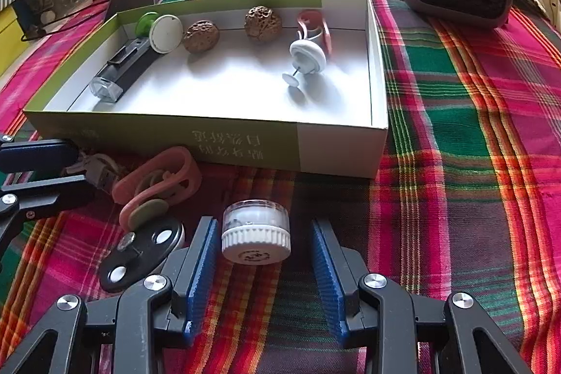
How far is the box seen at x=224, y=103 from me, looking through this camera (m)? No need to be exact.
0.19 meters

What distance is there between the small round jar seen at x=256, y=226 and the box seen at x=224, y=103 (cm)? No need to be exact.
10 centimeters

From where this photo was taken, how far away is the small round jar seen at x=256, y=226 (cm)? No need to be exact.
11 centimeters

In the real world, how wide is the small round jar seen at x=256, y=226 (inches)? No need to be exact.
1 inch

